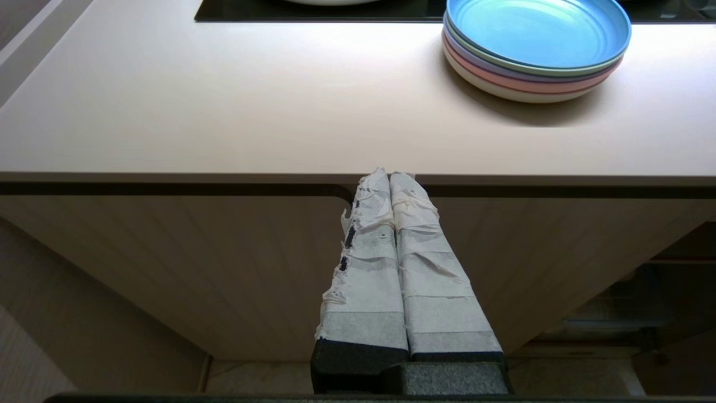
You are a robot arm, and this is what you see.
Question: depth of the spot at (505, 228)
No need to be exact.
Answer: 38 centimeters.

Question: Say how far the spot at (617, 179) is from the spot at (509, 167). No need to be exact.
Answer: 9 centimeters.

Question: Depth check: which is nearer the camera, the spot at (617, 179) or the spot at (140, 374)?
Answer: The spot at (617, 179).

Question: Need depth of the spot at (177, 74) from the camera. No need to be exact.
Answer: 38 centimeters.

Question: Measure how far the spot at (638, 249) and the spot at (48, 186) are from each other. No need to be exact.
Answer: 62 centimeters.

